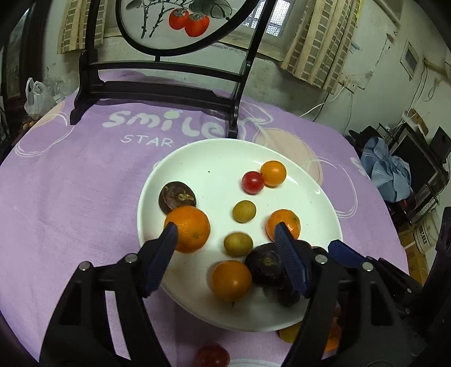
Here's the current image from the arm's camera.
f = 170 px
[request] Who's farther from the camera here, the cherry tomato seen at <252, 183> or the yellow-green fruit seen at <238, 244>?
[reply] The cherry tomato is the farther one.
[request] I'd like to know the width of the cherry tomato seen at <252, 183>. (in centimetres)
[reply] I'd say 3.0cm.
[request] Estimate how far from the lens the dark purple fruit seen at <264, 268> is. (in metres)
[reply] 0.146m from the camera.
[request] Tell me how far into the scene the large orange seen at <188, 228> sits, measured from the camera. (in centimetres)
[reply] The depth is 14.0cm.
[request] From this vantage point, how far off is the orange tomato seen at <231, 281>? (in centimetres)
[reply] The depth is 12.3cm.
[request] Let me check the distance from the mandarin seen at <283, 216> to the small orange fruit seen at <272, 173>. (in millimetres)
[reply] Somewhere around 74mm.
